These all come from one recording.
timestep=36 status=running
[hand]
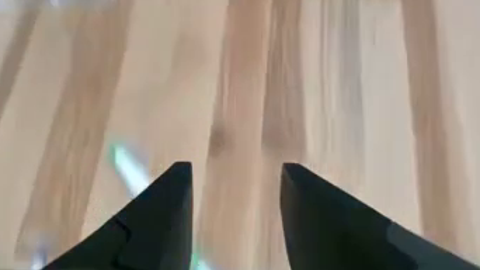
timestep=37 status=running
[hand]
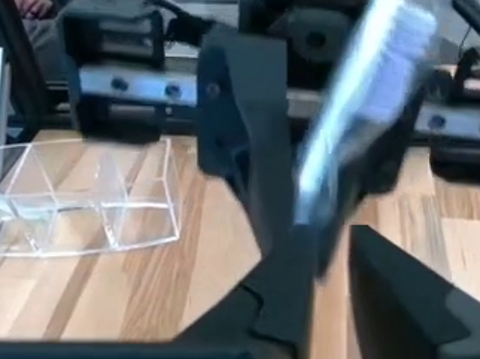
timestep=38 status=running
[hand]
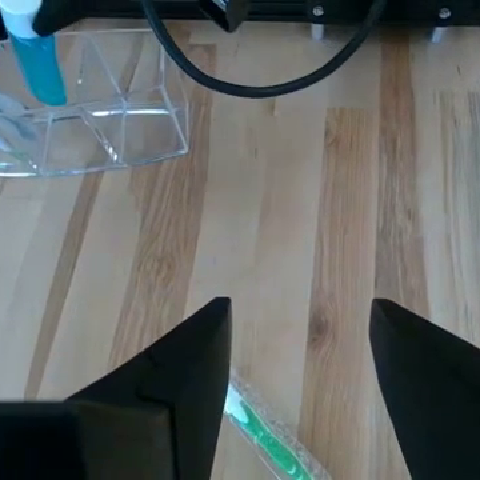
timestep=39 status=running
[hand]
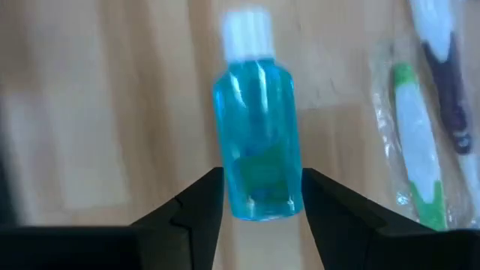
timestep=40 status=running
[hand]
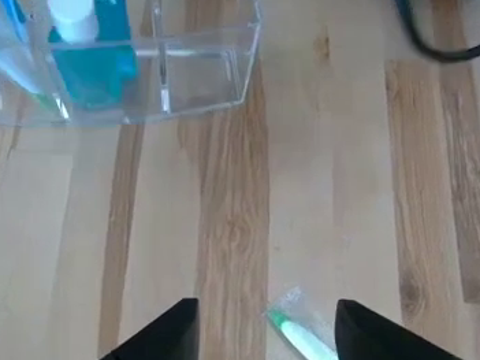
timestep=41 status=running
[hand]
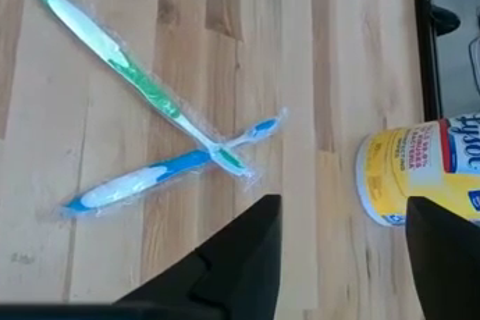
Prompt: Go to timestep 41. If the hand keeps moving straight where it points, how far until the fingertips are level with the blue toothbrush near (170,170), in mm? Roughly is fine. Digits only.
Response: 195

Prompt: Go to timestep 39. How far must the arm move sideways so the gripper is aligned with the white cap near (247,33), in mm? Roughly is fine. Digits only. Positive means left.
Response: 7

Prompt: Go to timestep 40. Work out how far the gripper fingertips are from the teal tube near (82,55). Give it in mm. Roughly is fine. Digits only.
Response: 220

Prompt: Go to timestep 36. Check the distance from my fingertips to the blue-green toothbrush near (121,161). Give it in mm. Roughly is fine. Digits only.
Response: 266

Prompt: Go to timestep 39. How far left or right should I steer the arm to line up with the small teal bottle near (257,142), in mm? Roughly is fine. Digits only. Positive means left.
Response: 3

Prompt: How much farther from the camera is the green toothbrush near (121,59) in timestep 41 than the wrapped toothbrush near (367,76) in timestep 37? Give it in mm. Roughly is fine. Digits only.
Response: 181

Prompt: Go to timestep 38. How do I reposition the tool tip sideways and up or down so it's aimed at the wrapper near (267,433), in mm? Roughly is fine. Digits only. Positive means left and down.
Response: (6, 146)

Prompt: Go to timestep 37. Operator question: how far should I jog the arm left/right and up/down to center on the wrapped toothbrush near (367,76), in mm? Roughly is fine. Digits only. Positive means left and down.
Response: (-11, -32)

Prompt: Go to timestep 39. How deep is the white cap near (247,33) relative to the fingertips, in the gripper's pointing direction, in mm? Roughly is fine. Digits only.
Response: 10

